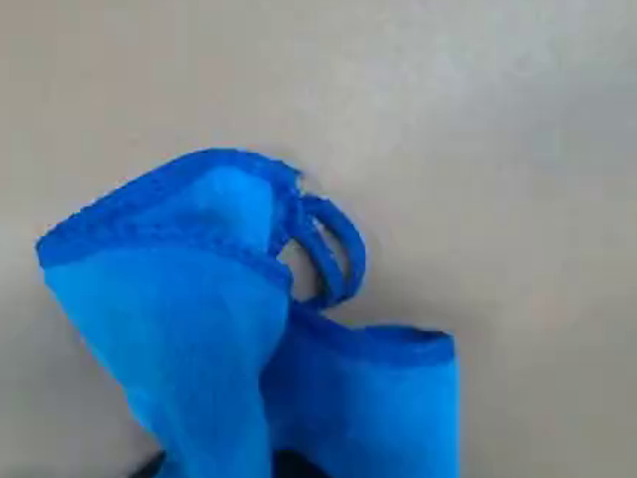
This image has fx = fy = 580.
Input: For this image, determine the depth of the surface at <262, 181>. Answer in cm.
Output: 13.5 cm
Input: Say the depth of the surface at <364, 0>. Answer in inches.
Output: 5.9 in
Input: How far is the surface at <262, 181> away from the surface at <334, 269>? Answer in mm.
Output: 29 mm
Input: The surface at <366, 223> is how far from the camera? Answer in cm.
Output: 15.2 cm
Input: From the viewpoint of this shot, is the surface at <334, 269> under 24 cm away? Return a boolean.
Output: true
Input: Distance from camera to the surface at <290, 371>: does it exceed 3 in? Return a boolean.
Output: true
